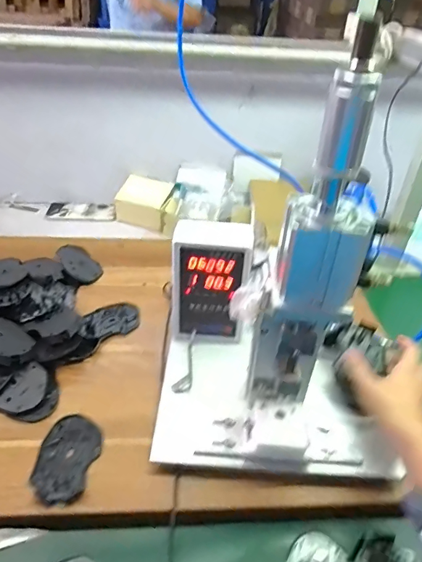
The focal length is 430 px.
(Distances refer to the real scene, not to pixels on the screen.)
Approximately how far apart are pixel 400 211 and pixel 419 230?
0.813 ft

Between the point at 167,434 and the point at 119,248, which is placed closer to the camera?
the point at 167,434

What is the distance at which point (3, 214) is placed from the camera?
3.486 ft

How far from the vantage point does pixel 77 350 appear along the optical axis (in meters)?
0.653

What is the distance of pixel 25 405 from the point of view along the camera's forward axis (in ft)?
1.899

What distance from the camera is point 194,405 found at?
569 mm

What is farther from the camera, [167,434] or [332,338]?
[332,338]

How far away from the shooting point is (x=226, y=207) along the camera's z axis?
1.027 m

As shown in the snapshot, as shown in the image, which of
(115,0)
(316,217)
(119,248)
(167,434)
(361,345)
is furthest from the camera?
(115,0)

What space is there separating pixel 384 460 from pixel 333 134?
15.91 inches

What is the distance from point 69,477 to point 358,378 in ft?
1.225

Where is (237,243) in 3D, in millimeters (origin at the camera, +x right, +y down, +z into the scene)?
(36, -51, 582)

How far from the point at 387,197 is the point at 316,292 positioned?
659mm

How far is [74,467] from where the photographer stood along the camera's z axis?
1.695 feet

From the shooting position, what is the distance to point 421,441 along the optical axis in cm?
44.6

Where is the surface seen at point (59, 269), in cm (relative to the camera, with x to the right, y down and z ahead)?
(-28.5, -2.1, 80.8)

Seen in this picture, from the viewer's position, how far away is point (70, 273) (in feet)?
2.665

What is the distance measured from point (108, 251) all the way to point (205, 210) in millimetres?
243

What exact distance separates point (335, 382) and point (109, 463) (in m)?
0.312

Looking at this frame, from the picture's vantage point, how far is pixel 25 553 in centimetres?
46.6

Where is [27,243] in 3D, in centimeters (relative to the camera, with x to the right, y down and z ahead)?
(-41.1, -8.5, 96.2)

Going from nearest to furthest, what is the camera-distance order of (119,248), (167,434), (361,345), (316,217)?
(316,217), (167,434), (361,345), (119,248)

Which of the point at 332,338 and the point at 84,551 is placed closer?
the point at 84,551
